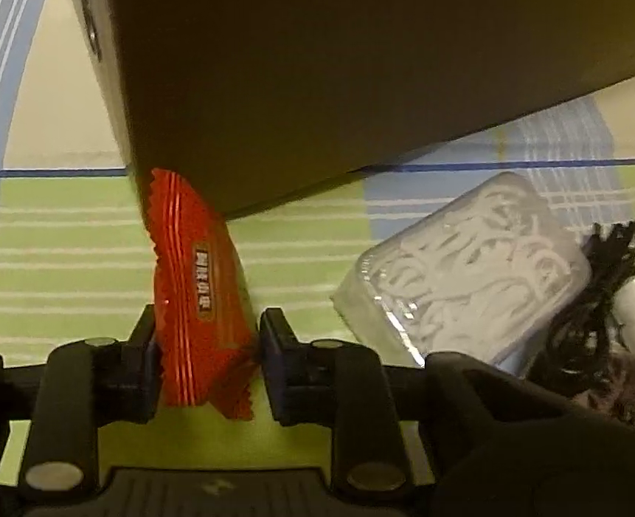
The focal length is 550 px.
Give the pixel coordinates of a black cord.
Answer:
(596, 300)

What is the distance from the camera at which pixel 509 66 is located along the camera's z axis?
193mm

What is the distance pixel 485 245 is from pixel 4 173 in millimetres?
184

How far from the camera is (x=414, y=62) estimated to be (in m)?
0.159

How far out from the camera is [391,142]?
20.4cm

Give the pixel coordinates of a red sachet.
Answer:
[194, 300]

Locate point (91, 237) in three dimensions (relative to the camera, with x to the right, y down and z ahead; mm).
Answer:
(-81, -7, 186)

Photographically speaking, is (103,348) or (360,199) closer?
(103,348)

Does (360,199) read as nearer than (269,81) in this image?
No

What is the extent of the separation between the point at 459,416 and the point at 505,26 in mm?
134

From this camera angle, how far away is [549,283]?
19.0cm

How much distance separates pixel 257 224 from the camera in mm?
203

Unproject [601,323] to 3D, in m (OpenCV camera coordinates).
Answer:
(0.100, 0.025, 0.173)

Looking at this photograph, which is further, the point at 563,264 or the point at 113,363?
the point at 563,264

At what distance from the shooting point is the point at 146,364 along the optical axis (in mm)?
104

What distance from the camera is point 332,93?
155 millimetres

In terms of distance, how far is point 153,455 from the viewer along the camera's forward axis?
161mm

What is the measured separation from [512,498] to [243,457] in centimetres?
12.1

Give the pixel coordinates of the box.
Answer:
(411, 41)

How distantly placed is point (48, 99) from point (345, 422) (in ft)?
0.634
